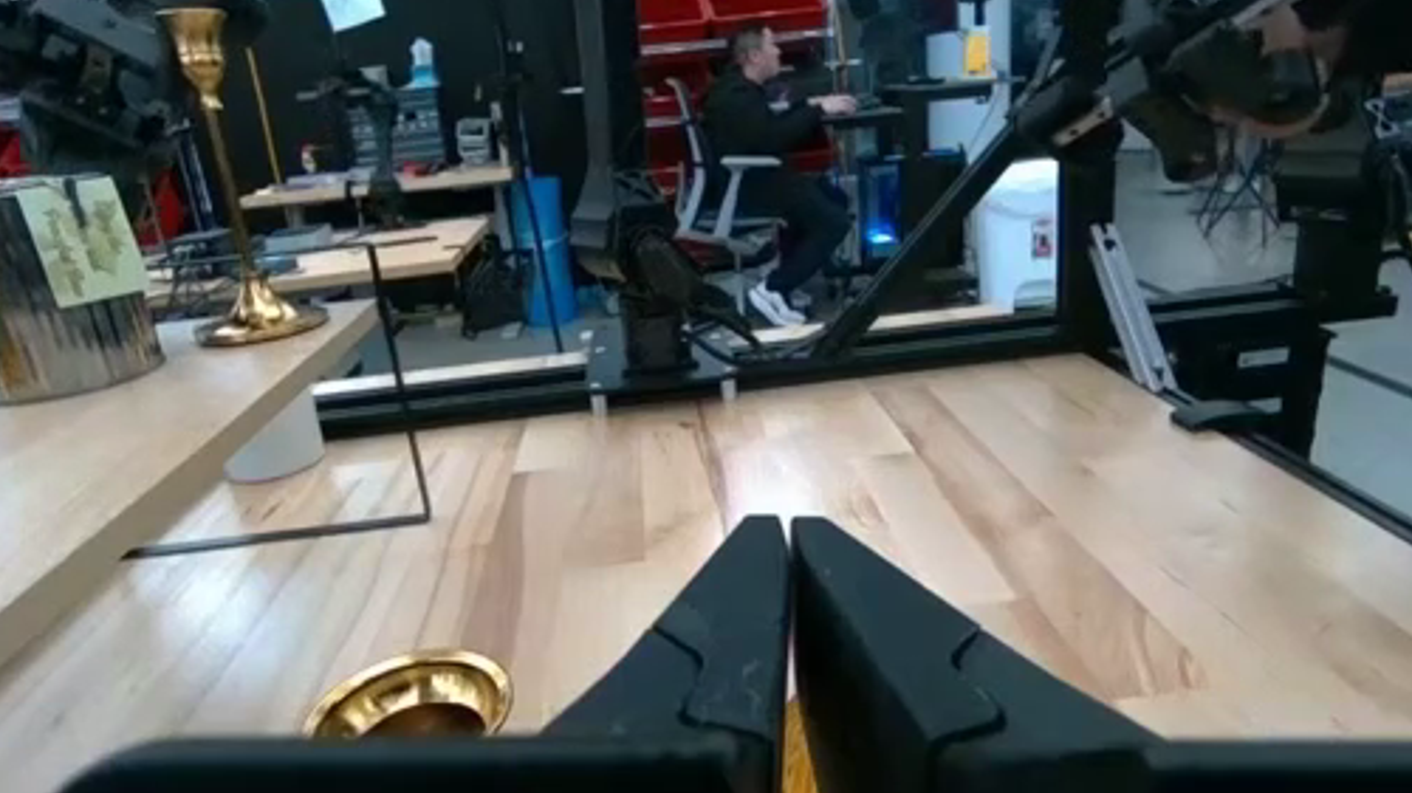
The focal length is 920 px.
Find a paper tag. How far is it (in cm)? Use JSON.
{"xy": [91, 258], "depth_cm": 39.8}
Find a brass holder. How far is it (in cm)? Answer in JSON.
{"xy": [266, 317], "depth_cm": 47.7}
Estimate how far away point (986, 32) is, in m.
3.877
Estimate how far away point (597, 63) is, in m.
0.680
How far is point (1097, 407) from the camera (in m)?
0.660
